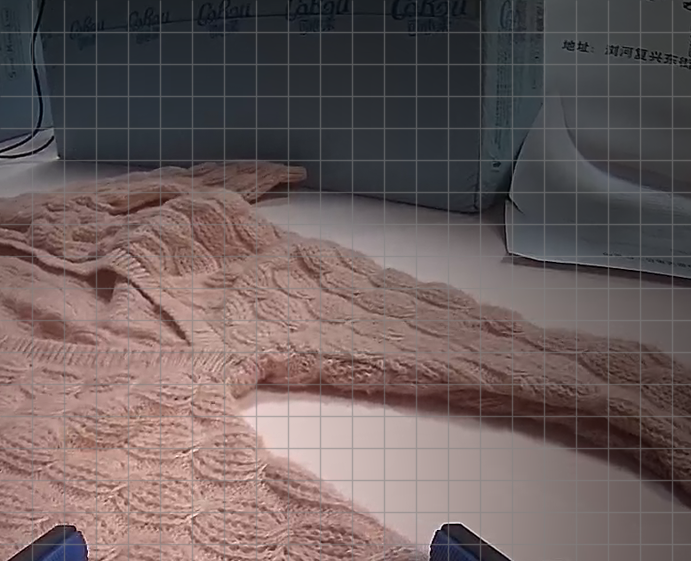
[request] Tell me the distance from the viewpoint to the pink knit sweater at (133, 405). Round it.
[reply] 9 inches.
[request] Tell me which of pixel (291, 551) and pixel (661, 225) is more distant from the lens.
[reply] Pixel (661, 225).
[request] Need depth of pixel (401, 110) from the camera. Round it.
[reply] 18 inches.
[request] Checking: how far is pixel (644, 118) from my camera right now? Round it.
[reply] 23 inches.
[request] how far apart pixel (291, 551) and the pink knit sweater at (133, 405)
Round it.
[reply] 3 inches.
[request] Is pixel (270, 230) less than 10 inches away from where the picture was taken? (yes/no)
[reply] No.
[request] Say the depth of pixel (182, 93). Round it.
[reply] 22 inches.
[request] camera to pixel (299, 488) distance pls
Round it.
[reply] 7 inches.
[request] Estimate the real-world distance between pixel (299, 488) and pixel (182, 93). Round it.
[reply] 18 inches.
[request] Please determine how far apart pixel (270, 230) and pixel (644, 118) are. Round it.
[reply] 16 inches.
